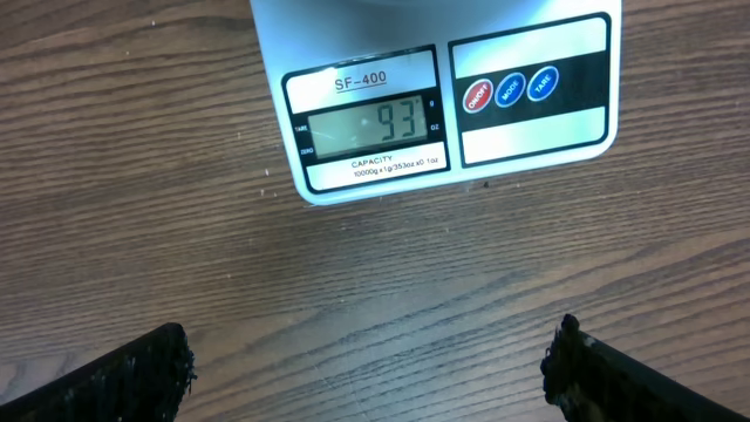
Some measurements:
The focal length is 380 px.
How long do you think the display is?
5.2 cm.
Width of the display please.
1.8 cm.
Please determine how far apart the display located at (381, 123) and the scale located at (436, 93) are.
2.8 cm.
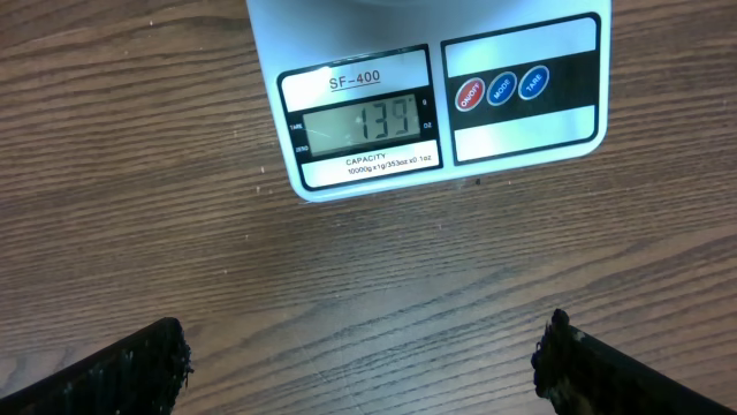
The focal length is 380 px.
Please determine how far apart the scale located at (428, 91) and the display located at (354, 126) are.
3.7 cm.
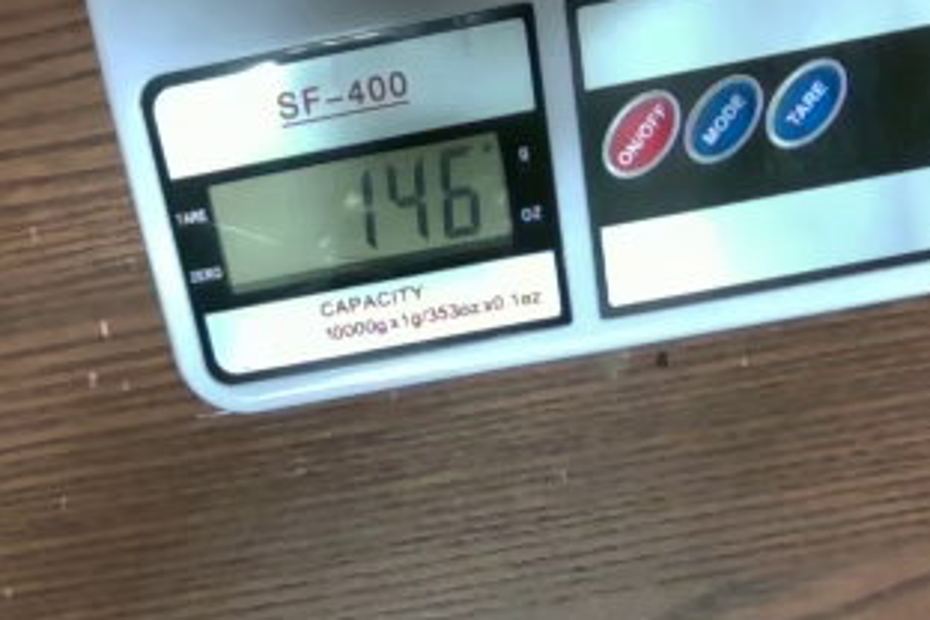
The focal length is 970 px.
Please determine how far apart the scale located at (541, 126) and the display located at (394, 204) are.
2.9 cm.
